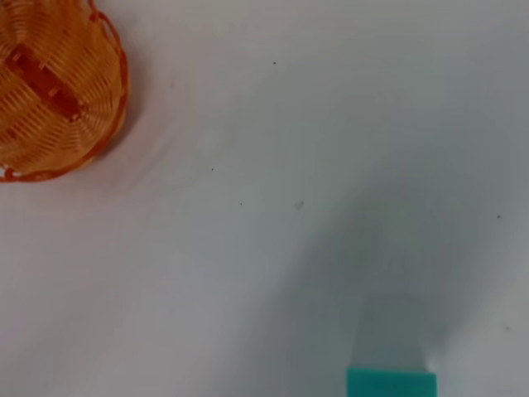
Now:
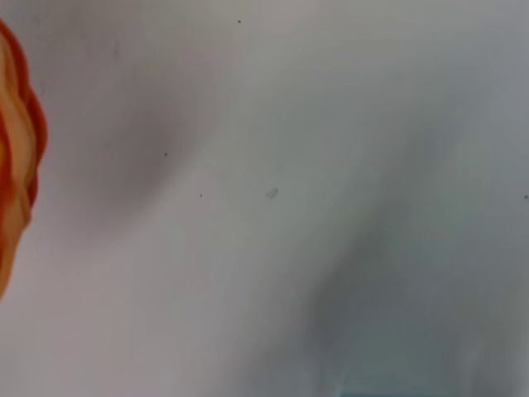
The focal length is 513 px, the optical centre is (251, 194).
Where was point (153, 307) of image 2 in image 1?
[198, 298]
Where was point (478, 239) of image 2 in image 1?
[456, 256]
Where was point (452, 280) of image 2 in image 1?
[435, 287]
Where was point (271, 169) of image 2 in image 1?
[296, 193]
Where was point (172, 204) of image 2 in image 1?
[216, 217]
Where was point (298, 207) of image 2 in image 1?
[316, 224]
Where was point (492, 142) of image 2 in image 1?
[470, 181]
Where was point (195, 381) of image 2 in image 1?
[230, 358]
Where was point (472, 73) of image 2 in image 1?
[457, 125]
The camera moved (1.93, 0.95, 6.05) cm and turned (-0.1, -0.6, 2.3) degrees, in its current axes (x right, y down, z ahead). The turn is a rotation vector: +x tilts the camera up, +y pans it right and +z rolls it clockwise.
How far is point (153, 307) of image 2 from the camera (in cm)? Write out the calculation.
In image 1: (198, 298)
Lens distortion: small
With the camera's turn undone = (198, 298) rotated by (0.1, 0.6, -2.3) degrees = (208, 299)
Parallax in x = 208 − 153 = 55 px
Pixels from centre = 208 − 251 = -43 px
Depth = (focal length × move right − pixels from centre × move ahead) ÷ parallax = (513 × 1.93 − (-43) × 6.05) ÷ 55 = (990.09 − (-260.15)) ÷ 55 = 1250.24 ÷ 55 = 22.7 cm
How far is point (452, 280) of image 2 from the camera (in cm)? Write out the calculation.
In image 1: (435, 287)
Lens distortion: small
With the camera's turn undone = (435, 287) rotated by (0.1, 0.6, -2.3) degrees = (445, 279)
Parallax in x = 445 − 452 = -7 px, too small to triangulate
Estimated depth ≈ 21.6 cm
